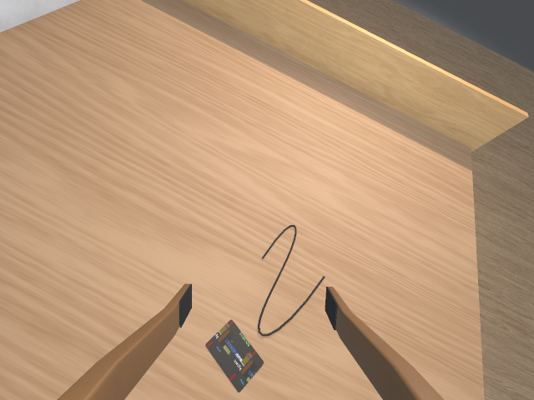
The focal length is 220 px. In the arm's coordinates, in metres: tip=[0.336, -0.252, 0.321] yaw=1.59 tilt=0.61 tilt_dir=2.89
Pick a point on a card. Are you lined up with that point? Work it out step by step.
Card: pixel (234, 355)
Spot straight below the gripper: (231, 304)
Error right in the picture ≈ 0.012 m
Error up in the picture ≈ -0.073 m
Picture right, in the arm's axes = (cos(yaw), sin(yaw)) = (cos(1.59), sin(1.59)) = (-0.019, 1.000)
Picture up, in the arm's axes = (-sin(yaw), cos(yaw)) = (-1.000, -0.019)
Move = error right × picture right + error up × picture up = 0.012 × (-0.019, 1.000) + (-0.073) × (-1.000, -0.019) = (0.073, 0.013) m
New position = tip + move = (0.336, -0.252) + (0.073, 0.013) = (0.409, -0.239) m
Distance to move = √(0.073² + 0.013²) = 0.074 m
Lined up (within 0.02 m)? 0.074 ≥ 0.02, so no
